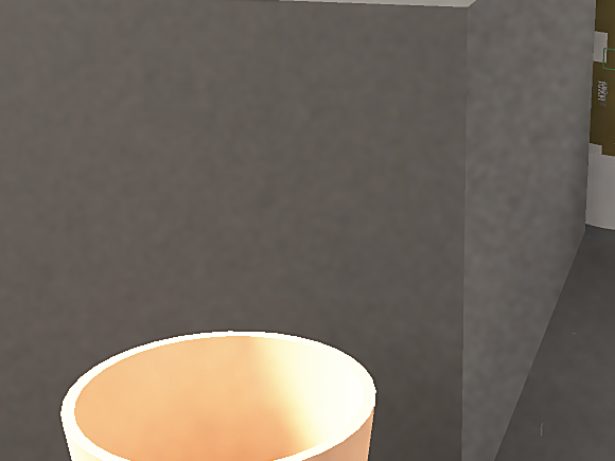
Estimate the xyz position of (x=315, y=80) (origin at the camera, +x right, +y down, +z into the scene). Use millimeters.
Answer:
(2, -43, 366)

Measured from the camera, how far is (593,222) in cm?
67.5

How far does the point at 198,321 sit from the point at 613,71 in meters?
0.322

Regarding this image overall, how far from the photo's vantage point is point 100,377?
32.6cm

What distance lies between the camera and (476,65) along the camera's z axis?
0.363m

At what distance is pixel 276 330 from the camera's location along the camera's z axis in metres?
0.398

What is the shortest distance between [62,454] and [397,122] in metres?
0.173

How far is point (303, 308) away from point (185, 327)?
0.137 ft

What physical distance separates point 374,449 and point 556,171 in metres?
0.189

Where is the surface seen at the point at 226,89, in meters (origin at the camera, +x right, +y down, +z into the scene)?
(-0.024, -0.041, 0.377)

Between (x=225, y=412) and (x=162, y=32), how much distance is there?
0.371 ft

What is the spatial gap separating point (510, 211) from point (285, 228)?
0.094 m

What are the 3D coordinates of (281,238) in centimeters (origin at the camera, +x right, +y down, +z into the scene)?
(-0.8, 0.3, 38.7)

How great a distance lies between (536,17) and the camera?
45.6cm

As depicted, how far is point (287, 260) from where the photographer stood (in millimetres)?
389

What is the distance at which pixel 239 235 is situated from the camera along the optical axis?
0.392 m

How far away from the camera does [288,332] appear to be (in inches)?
15.63

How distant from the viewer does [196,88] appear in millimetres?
380
